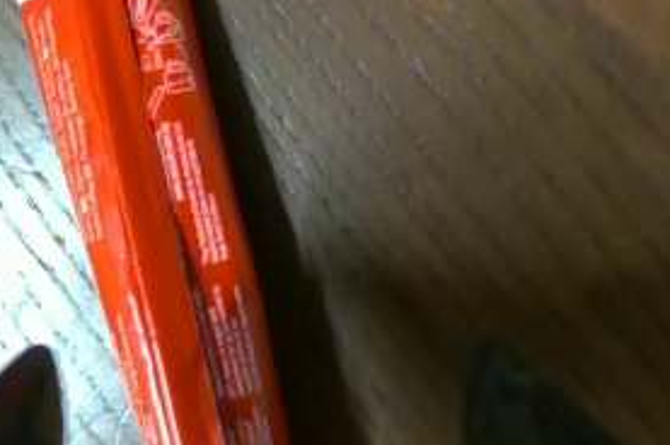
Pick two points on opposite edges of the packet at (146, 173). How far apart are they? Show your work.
Physical span: about 2.4 cm
Opposite edges: (71, 190), (224, 156)
Span in pixels = sqrt((224 - 71)^2 + (190 - 156)^2) = 157 px
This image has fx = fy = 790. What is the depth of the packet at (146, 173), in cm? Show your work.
Distance = focal length * physical span / span in pixels = 790 * 2.4 / 157 = 12.1 cm
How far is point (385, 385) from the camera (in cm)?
13.0
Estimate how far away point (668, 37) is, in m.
0.121
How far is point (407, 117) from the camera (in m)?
0.130
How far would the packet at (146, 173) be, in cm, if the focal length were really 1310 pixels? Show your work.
Distance = focal length * physical span / span in pixels = 1310 * 2.4 / 157 = 20.0 cm
